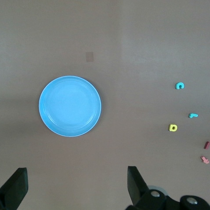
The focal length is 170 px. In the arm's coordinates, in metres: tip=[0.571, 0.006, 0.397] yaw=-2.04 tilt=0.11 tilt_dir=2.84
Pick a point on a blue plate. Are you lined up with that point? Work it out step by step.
Blue plate: pixel (70, 106)
Going straight down, the gripper lands at: (84, 102)
Gap right in the image ~ -0.046 m
Gap up in the image ~ -0.012 m
Image right, in the arm's axes = (cos(yaw), sin(yaw)) = (cos(-2.04), sin(-2.04)) = (-0.452, -0.892)
Image up, in the arm's axes = (-sin(yaw), cos(yaw)) = (0.892, -0.452)
Move = gap right * image right + gap up * image up = -0.046 * (-0.452, -0.892) + (-0.012) * (0.892, -0.452) = (0.010, 0.046) m
Goal = tip + move = (0.571, 0.006) + (0.010, 0.046) = (0.581, 0.052) m
Length of the move = sqrt(0.010**2 + 0.046**2) = 0.047 m
Lined up (within 0.02 m)? 0.047 >= 0.02, so no
